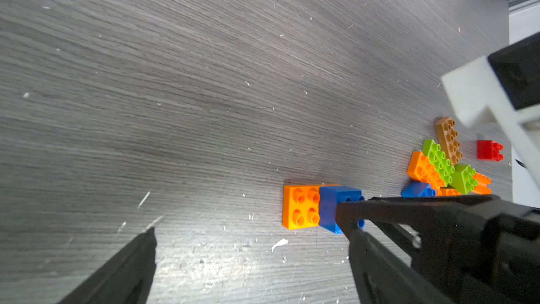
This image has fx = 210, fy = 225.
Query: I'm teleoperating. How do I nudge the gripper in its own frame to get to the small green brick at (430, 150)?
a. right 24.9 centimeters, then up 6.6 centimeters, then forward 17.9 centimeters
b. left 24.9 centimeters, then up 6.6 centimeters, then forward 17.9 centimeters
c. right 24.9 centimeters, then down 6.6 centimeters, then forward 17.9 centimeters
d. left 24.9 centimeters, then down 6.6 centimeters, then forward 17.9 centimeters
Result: c.
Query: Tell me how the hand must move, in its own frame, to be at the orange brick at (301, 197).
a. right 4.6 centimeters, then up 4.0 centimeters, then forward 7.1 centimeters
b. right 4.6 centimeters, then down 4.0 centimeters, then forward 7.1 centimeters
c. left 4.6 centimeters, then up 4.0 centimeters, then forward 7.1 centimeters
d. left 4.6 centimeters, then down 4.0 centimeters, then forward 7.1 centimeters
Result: b.
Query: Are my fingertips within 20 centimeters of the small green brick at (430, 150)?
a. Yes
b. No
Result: b.
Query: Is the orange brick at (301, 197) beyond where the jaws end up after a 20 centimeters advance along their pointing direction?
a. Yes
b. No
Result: b.
